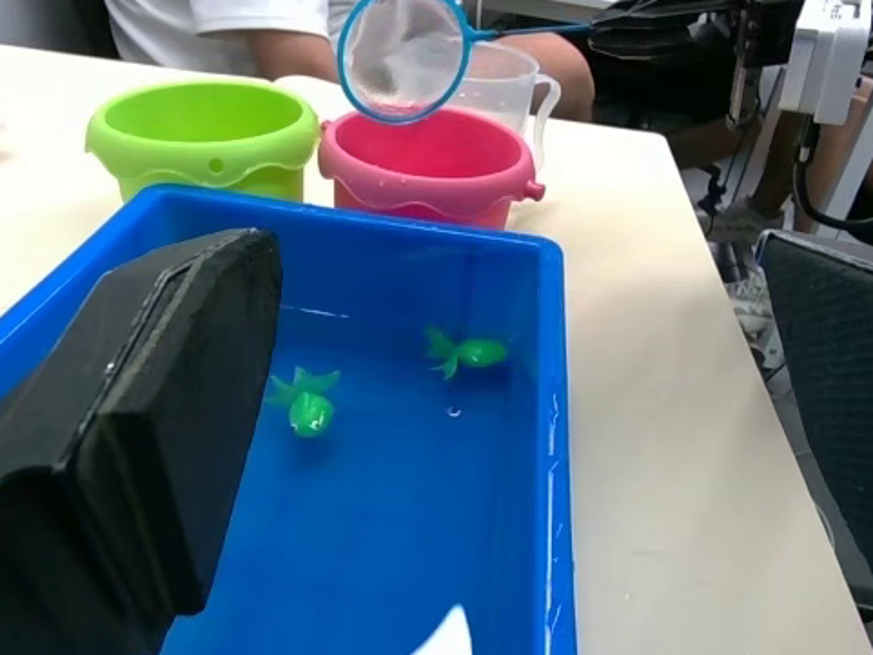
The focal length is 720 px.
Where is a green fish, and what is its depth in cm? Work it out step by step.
Location: (478, 352)
Edges: (428, 351), (494, 364)
Apparent span = √((494 - 428)² + (364 - 351)²) = 67 px
Actual span ≈ 3.3 cm
Distance from the camera = focal length × actual span / apparent span = 720 × 3.3 / 67 = 35.5 cm
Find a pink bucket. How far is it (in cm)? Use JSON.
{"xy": [461, 153], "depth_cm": 41.5}
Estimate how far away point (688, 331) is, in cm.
41.5
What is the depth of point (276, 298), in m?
0.10
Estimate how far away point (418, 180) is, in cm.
34.1
